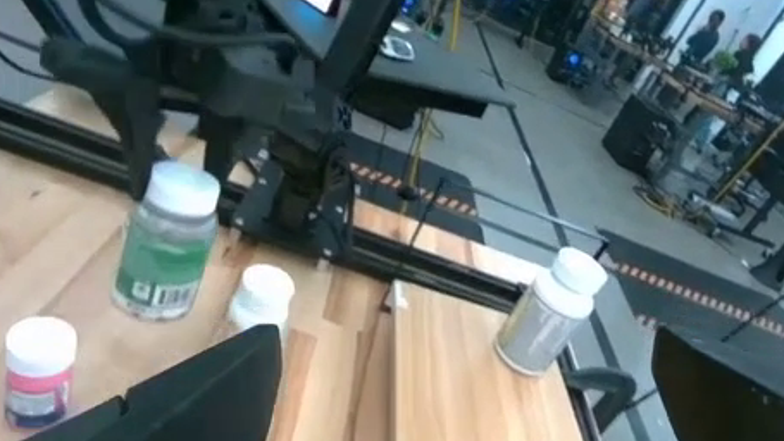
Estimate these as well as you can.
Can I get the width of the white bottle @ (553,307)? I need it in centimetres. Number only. 5.9
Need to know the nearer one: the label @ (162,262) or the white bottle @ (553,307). label
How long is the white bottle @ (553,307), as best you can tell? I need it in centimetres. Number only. 14.1
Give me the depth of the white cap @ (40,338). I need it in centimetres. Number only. 36.1
